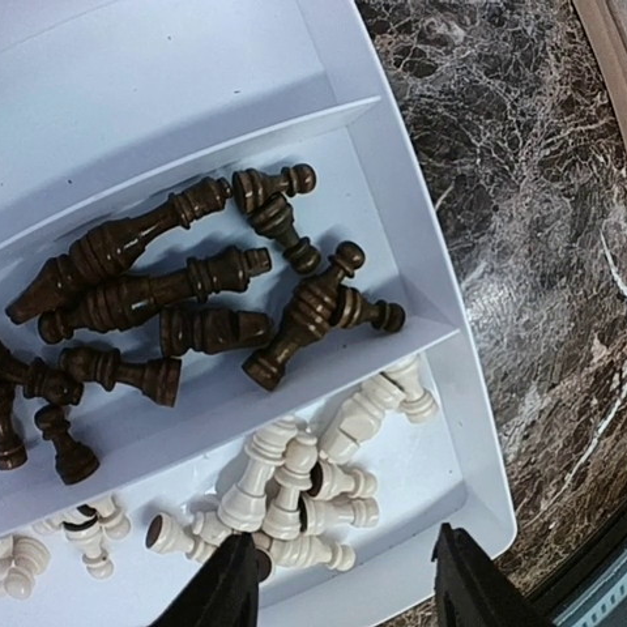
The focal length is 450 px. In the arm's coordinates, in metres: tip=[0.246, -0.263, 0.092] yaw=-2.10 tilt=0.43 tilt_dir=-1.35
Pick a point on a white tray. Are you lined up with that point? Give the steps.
White tray: pixel (93, 105)
Spot straight below the gripper: (285, 446)
Error right in the picture ≈ -0.064 m
Error up in the picture ≈ 0.124 m
Picture right, in the arm's axes = (cos(yaw), sin(yaw)) = (cos(-2.10), sin(-2.10)) = (-0.505, -0.863)
Picture up, in the arm's axes = (-sin(yaw), cos(yaw)) = (0.863, -0.505)
Move = error right · picture right + error up · picture up = -0.064 · (-0.505, -0.863) + 0.124 · (0.863, -0.505) = (0.139, -0.007) m
Goal = tip + move = (0.246, -0.263) + (0.139, -0.007) = (0.385, -0.270) m
Length of the move = √(0.139² + (-0.007)²) = 0.139 m
Lined up (within 0.02 m)? 0.139 ≥ 0.02, so no
